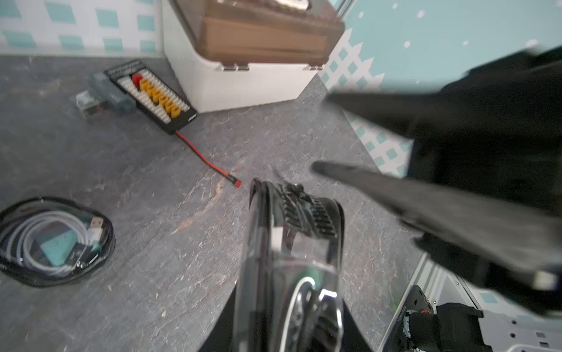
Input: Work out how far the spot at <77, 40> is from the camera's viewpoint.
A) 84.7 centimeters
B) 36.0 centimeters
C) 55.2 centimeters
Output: B)
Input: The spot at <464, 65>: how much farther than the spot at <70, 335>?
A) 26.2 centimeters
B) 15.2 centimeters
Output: A)
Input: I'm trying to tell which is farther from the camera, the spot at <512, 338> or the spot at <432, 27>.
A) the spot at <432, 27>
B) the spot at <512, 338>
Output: A)
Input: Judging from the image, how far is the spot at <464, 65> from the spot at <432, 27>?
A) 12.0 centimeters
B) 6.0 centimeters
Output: A)
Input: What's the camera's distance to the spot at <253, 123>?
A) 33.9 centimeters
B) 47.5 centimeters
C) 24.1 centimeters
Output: B)
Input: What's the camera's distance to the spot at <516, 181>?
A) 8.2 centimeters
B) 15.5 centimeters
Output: A)
